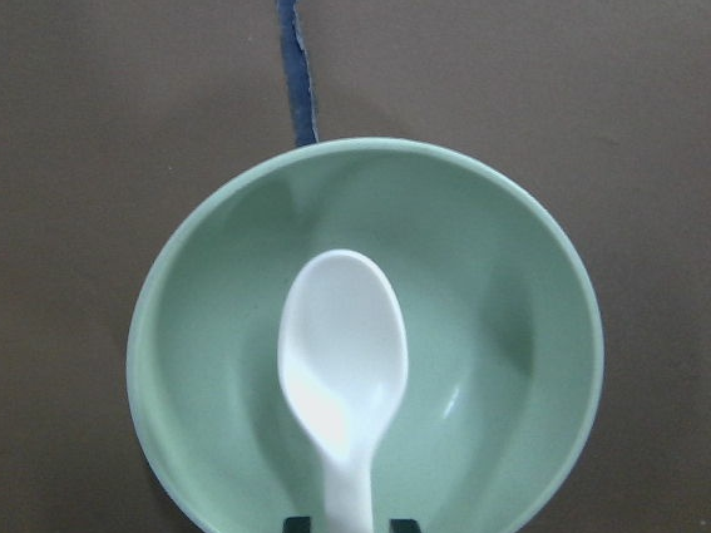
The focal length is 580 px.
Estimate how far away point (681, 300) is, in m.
0.221
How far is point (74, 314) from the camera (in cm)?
22.0
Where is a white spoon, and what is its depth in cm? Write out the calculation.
Location: (340, 351)
Edges: (282, 394), (403, 394)
Apparent size = 403 - 282 = 121 px
Actual size ≈ 3.6 cm
Distance = focal length * actual size / apparent size = 580 * 3.6 / 121 = 17.3 cm
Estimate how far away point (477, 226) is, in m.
0.184
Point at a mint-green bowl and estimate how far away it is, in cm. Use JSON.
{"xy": [498, 312], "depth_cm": 19.7}
